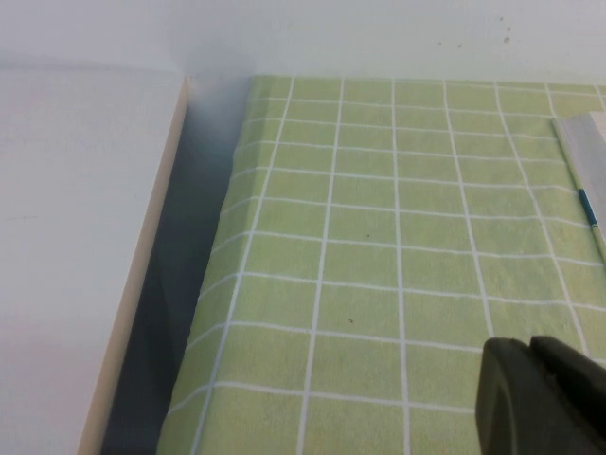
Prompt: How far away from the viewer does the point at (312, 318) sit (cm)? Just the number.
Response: 33.6

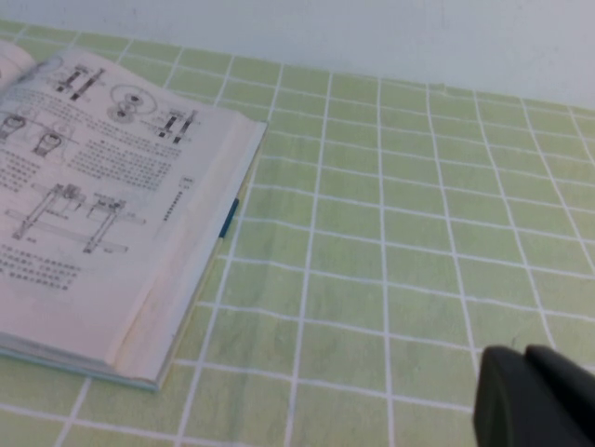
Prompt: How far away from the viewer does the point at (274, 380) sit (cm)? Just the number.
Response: 28.4

